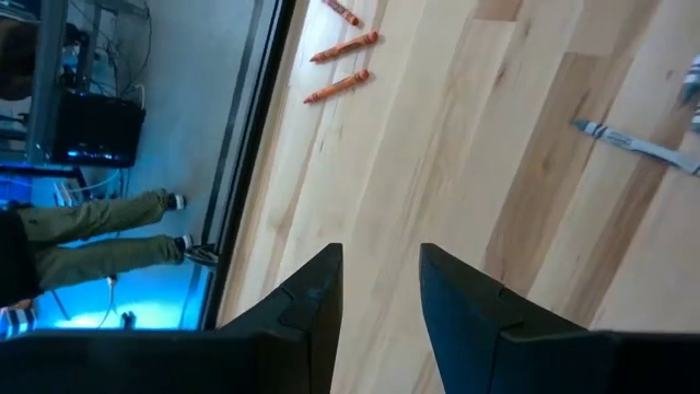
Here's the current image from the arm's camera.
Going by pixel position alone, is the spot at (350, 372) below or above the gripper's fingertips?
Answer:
below
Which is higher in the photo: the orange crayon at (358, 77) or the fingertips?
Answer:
the orange crayon at (358, 77)
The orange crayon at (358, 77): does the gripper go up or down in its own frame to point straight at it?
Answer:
up
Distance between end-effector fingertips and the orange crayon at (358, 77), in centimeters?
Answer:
31
